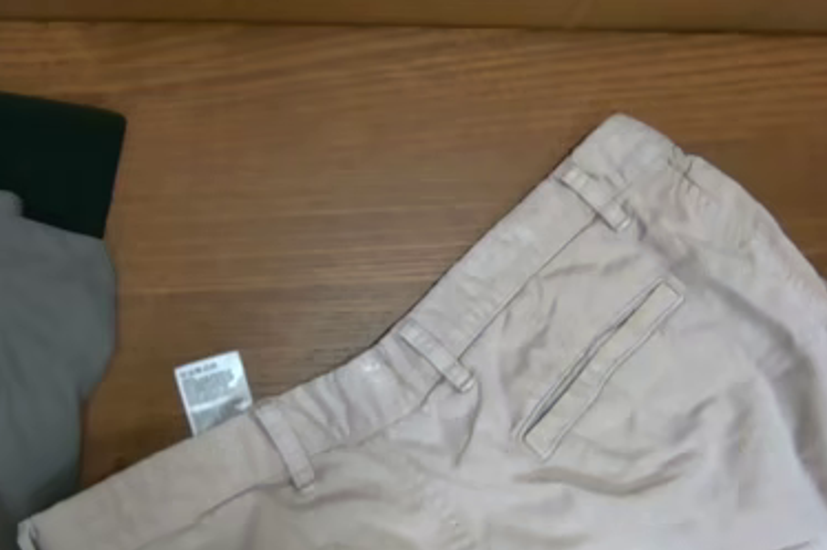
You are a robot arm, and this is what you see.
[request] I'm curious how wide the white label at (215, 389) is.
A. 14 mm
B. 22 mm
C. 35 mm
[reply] C
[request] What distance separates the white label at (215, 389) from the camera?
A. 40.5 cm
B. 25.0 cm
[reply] A
